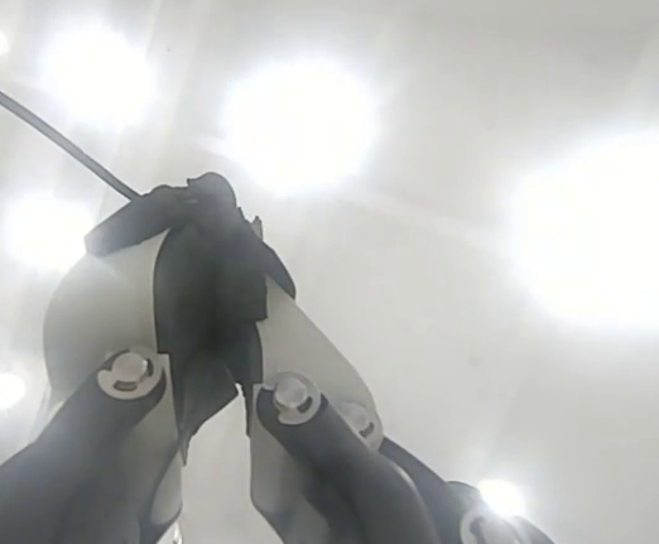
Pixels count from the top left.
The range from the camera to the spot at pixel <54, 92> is 5.3 metres.
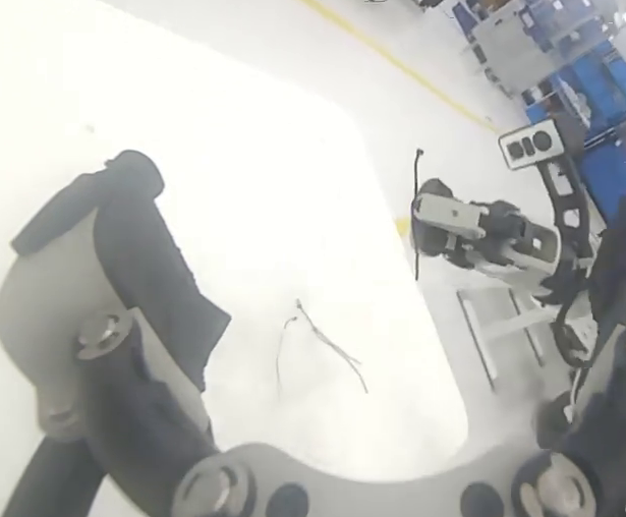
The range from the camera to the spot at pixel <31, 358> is 0.1 metres.
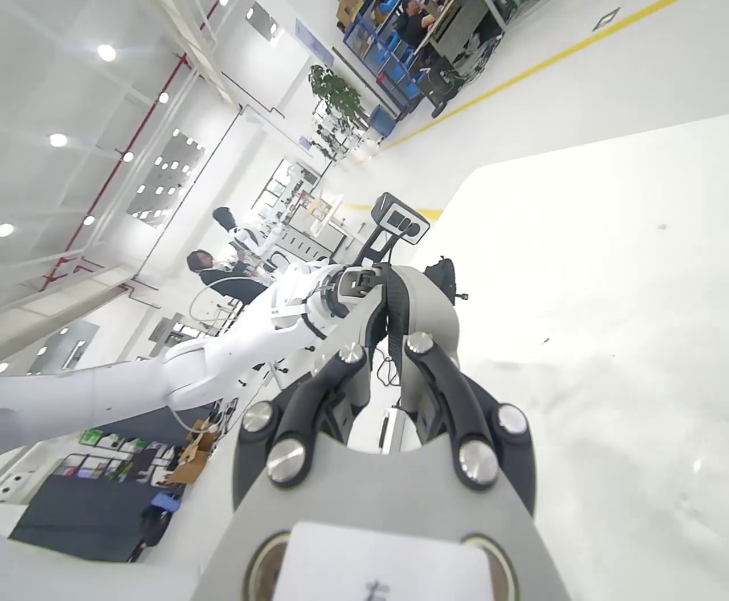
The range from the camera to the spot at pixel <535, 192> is 0.5 metres.
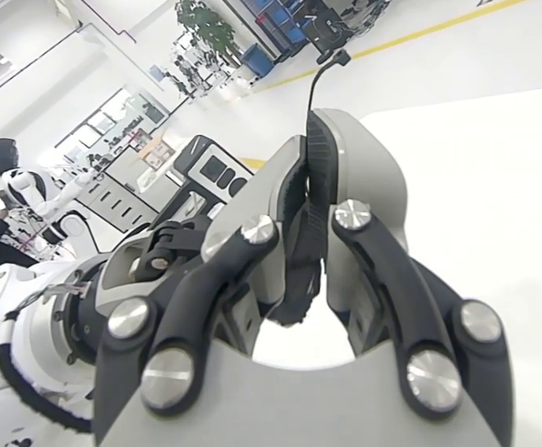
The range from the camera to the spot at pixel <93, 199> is 3.4 metres.
